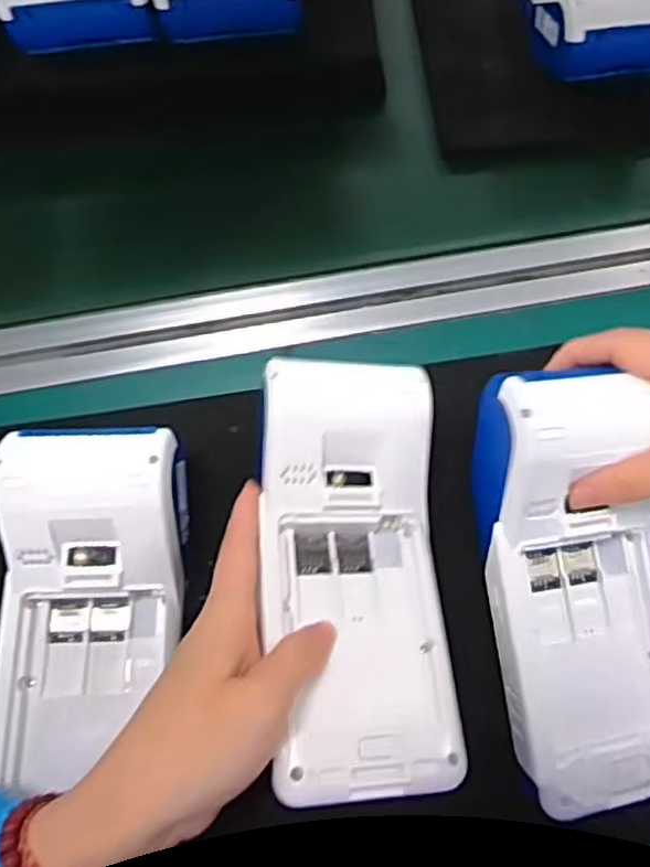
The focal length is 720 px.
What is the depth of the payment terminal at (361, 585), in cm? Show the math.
Opposite edges: (339, 361), (370, 800)
True span ~ 19.4 cm
Apparent span = sqrt((370 - 339)**2 + (800 - 361)**2) = 440 px
Distance from the camera = focal length * true span / apparent span = 720 * 19.4 / 440 = 31.7 cm
